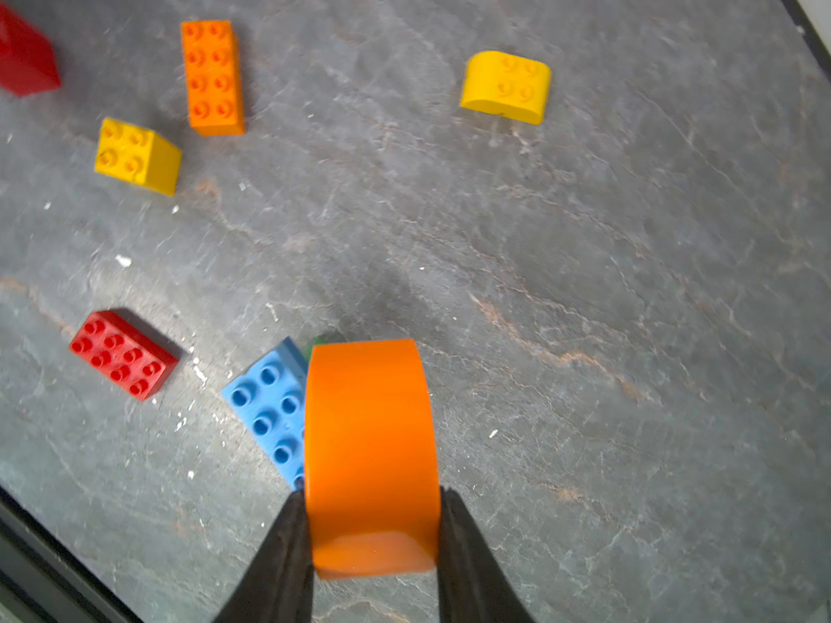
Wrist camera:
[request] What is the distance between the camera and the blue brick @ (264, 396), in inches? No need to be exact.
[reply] 7 in.
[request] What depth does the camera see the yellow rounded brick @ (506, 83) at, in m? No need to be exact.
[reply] 0.25 m.
